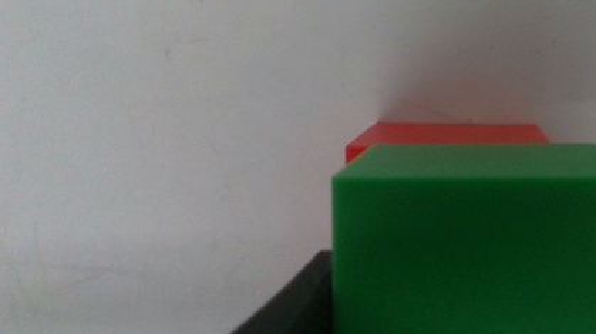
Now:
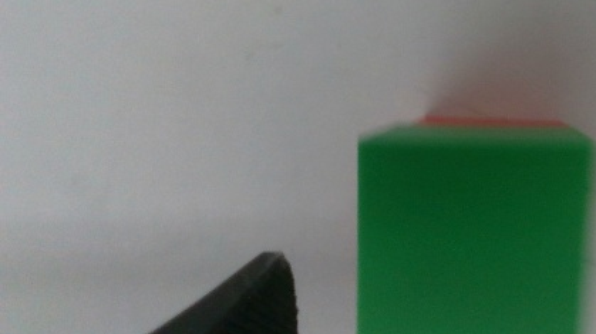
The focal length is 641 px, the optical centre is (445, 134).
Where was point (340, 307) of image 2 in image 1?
out of view
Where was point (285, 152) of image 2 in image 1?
[214, 167]
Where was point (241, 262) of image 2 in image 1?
[168, 295]
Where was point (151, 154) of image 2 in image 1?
[55, 173]
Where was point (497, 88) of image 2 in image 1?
[461, 86]
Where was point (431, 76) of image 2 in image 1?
[384, 73]
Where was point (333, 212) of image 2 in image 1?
[274, 234]
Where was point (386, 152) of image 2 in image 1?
moved
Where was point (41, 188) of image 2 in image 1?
out of view
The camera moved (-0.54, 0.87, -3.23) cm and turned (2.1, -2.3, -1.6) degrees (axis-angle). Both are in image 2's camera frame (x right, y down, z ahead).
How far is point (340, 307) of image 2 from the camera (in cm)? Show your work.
In image 1: out of view, so can't triangulate
Depth ~ 23.6 cm
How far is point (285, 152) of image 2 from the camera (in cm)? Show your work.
In image 1: (214, 167)
Lens distortion: small
Corrected for the turn = (214, 167) rotated by (-2.1, 2.3, 1.6) degrees = (241, 184)
Parallax in x = 241 - 285 = -44 px
Pixels from centre = 241 - 445 = -204 px
Depth = (focal length * move right - pixels from centre * move ahead) / parallax = (641 * (-0.54) - (-204) * (-3.23)) / (-44) = (-346.14 - 658.92) / (-44) = -1005.06 / (-44) = 22.8 cm
